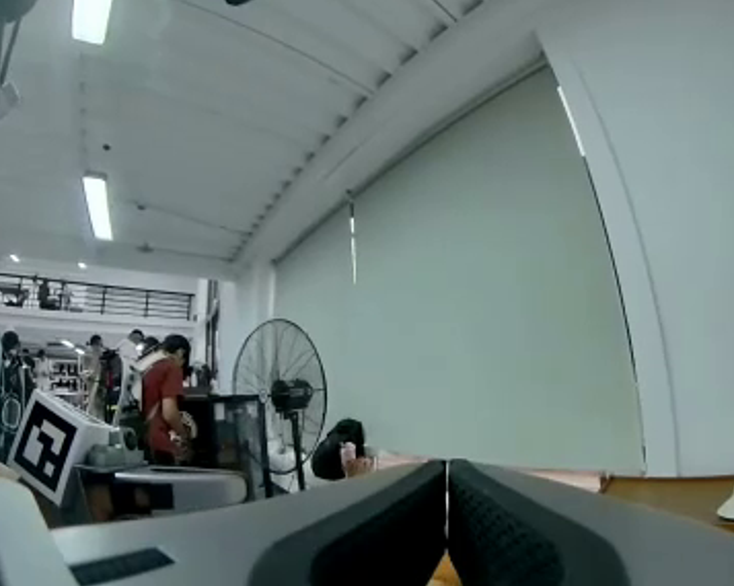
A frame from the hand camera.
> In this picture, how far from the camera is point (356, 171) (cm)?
roughly 239.6 centimeters
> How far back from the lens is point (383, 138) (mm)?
roughly 2074 millimeters
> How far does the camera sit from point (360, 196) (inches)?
roughly 99.7 inches
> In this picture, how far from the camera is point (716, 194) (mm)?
roughly 568 millimeters
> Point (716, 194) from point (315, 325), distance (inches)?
roughly 113.1 inches
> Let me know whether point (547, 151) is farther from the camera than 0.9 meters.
yes
